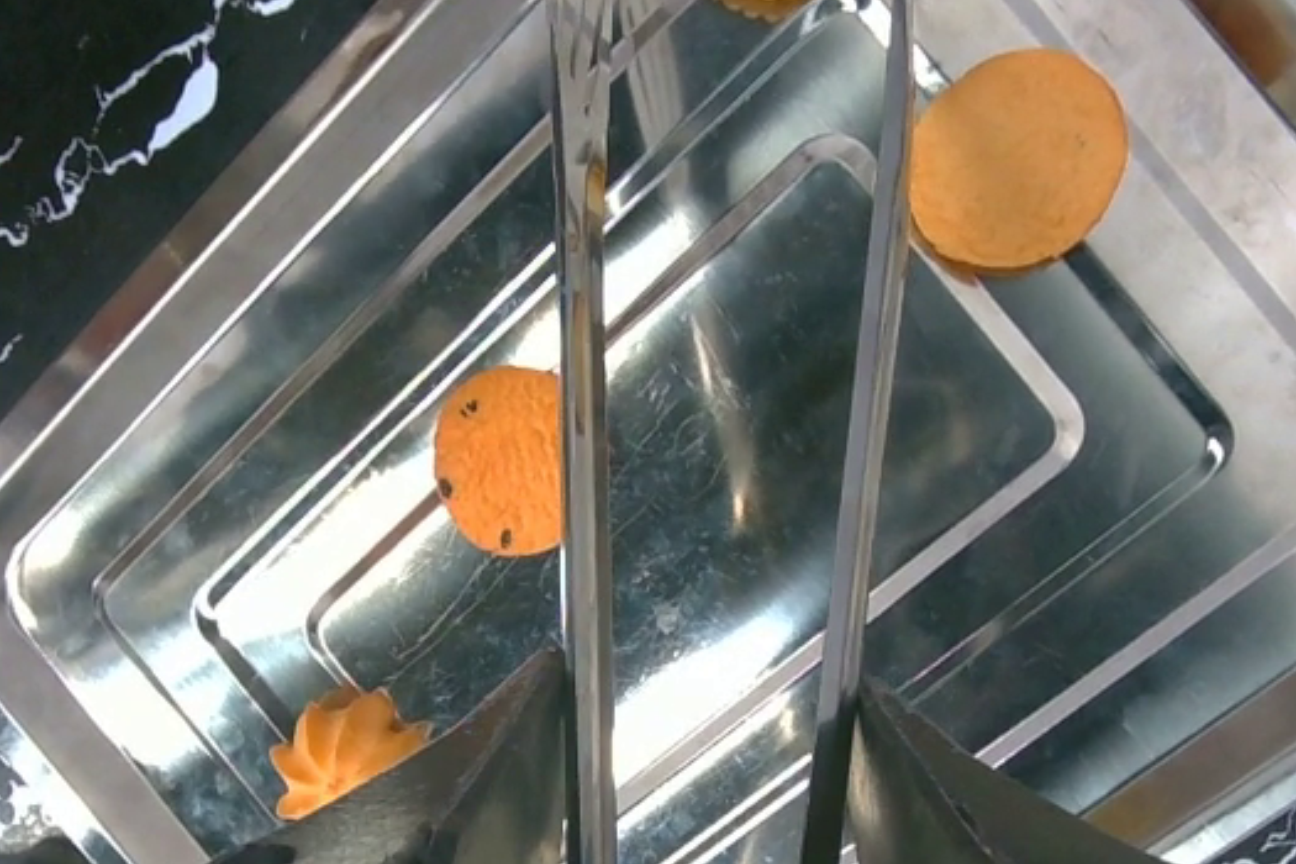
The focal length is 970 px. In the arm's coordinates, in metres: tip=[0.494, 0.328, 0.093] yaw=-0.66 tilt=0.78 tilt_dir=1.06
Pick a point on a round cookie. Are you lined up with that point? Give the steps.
Round cookie: at (1023, 144)
Spot straight below the gripper: (765, 619)
Gap right in the picture ≈ 0.054 m
Gap up in the picture ≈ 0.100 m
Picture right, in the arm's axes = (cos(yaw), sin(yaw)) = (cos(-0.66), sin(-0.66)) = (0.790, -0.613)
Picture up, in the arm's axes = (-sin(yaw), cos(yaw)) = (0.613, 0.790)
Move = gap right · picture right + gap up · picture up = 0.054 · (0.790, -0.613) + 0.100 · (0.613, 0.790) = (0.104, 0.046) m
New position = tip + move = (0.494, 0.328) + (0.104, 0.046) = (0.598, 0.374) m
Length of the move = √(0.104² + 0.046²) = 0.114 m
Lined up (within 0.02 m)? 0.114 ≥ 0.02, so no
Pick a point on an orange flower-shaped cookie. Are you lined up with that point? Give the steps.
Orange flower-shaped cookie: at (354, 736)
Spot straight below the gripper: (765, 619)
Gap right in the picture ≈ -0.101 m
Gap up in the picture ≈ -0.029 m
Picture right, in the arm's axes = (cos(yaw), sin(yaw)) = (cos(-0.66), sin(-0.66)) = (0.790, -0.613)
Picture up, in the arm's axes = (-sin(yaw), cos(yaw)) = (0.613, 0.790)
Move = gap right · picture right + gap up · picture up = -0.101 · (0.790, -0.613) + (-0.029) · (0.613, 0.790) = (-0.098, 0.039) m
New position = tip + move = (0.494, 0.328) + (-0.098, 0.039) = (0.396, 0.367) m
Length of the move = √((-0.098)² + 0.039²) = 0.105 m
Lined up (within 0.02 m)? 0.105 ≥ 0.02, so no
